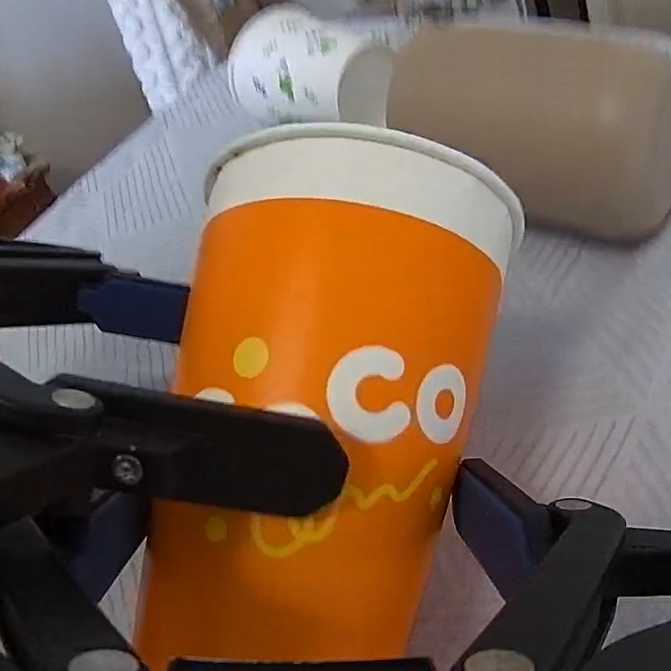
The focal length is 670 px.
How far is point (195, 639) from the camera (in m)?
0.107
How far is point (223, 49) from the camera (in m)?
1.020
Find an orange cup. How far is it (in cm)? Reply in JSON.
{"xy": [353, 258], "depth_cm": 11.8}
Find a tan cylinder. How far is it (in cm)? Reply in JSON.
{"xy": [577, 120], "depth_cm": 20.6}
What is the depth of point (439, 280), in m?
0.121
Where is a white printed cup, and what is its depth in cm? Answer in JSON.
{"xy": [298, 67], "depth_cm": 33.3}
